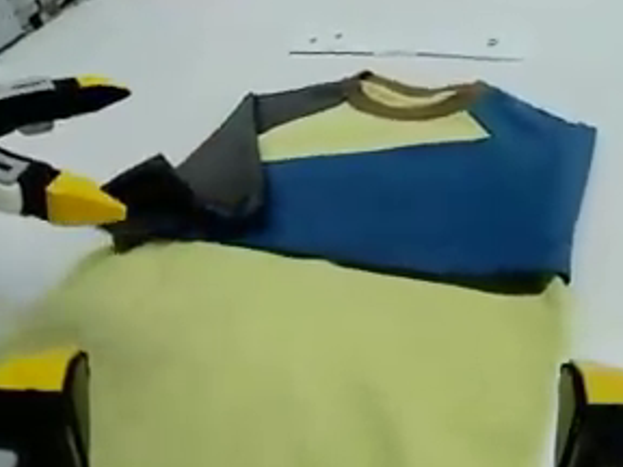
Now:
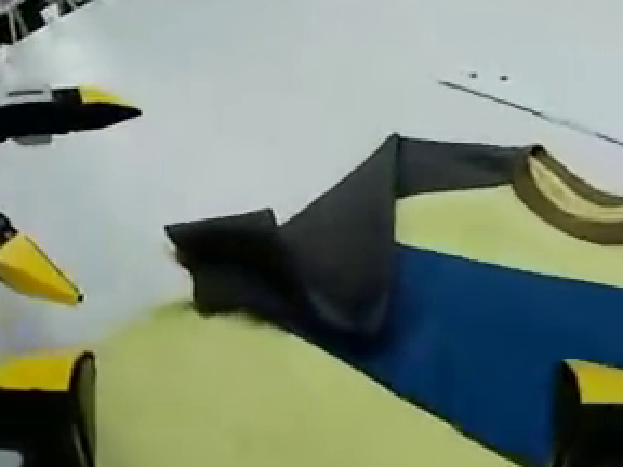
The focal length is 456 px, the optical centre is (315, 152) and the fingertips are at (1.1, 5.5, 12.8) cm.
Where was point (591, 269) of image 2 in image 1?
[422, 136]
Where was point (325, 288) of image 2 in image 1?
[211, 198]
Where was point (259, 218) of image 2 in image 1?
[156, 161]
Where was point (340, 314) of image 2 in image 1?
[226, 211]
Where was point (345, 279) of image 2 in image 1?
[225, 191]
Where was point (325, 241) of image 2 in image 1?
[207, 171]
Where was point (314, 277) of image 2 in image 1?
[202, 193]
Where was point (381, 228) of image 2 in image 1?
[249, 154]
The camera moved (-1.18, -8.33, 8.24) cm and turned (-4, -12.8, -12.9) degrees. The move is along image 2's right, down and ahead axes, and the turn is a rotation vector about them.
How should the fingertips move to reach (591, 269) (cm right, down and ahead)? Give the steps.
Same point in image 1: (422, 136)
Lens distortion: too large to triangulate
Depth ≈ 24.7 cm
Right of the camera ≈ 17.7 cm
Down from the camera ≈ 7.5 cm
Offset = (right, down, depth) - fingertips = (17.7, 7.5, 24.7) - (1.1, 5.5, 12.8) = (16.6, 2.0, 11.9) cm
Between the fingers? no
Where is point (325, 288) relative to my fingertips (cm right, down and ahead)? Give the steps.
Same point in image 1: (211, 198)
Lens distortion: small
Corrected for the turn = (211, 198) rotated by (4, 12.8, 12.9) degrees = (310, 153)
Parallax in y = 153 - 288 = -135 px
Pixels from centre = 153 - 152 = 1 px
Depth = (focal length * move down - pixels from centre * move ahead) / parallax = (456 * (-8.33) - 1 * 8.24) / (-135) = (-3798.48 - 8.24) / (-135) = -3806.72 / (-135) = 28.2 cm
Right of the camera ≈ 0.6 cm
Down from the camera ≈ 8.7 cm
Offset = (right, down, depth) - fingertips = (0.6, 8.7, 28.2) - (1.1, 5.5, 12.8) = (-0.5, 3.2, 15.4) cm
Between the fingers? no
